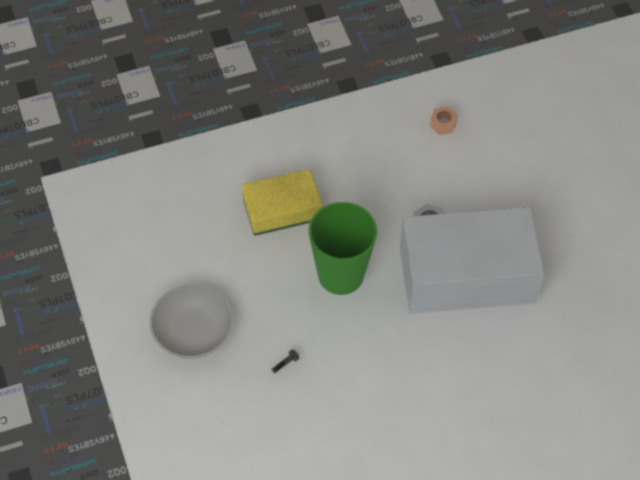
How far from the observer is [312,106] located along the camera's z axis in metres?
1.930

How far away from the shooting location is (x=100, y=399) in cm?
259.1

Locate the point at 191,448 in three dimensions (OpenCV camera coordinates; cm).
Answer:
(-14.8, 24.0, 167.6)

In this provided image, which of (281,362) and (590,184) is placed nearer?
(281,362)

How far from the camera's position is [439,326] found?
1.762 m

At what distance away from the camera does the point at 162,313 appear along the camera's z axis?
5.744 ft

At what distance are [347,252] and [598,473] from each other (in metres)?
0.403

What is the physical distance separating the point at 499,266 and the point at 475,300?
60 mm

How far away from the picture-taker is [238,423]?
169.3 cm

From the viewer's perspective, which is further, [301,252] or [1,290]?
[1,290]

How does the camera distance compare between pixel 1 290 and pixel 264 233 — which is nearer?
pixel 264 233

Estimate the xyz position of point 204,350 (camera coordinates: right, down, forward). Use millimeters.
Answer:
(-137, 131, 1732)

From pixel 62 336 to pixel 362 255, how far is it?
3.626ft

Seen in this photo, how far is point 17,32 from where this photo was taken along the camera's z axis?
302.1 centimetres

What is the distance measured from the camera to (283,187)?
1820mm

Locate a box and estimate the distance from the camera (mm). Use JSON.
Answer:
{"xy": [470, 260], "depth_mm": 1726}

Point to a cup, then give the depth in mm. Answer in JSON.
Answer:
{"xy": [342, 240], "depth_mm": 1783}

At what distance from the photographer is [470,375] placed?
1728 millimetres

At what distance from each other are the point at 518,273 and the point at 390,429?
237 mm
